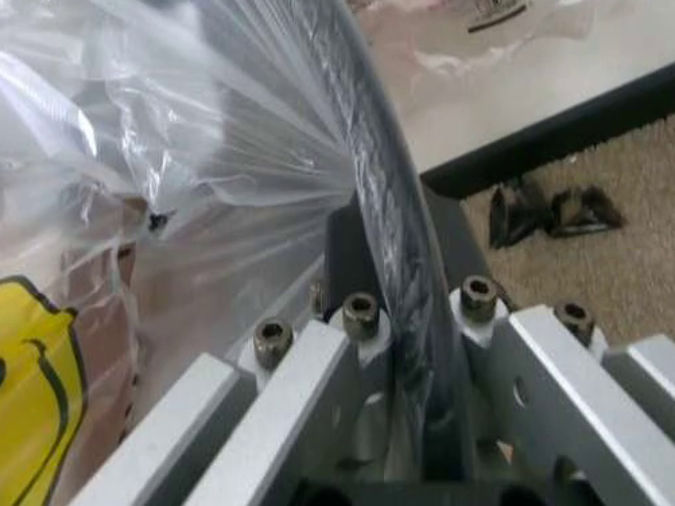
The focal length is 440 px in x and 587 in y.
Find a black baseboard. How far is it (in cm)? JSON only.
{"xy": [611, 111], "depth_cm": 43.0}
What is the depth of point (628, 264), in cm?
40.4
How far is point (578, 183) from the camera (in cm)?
45.4
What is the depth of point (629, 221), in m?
0.416
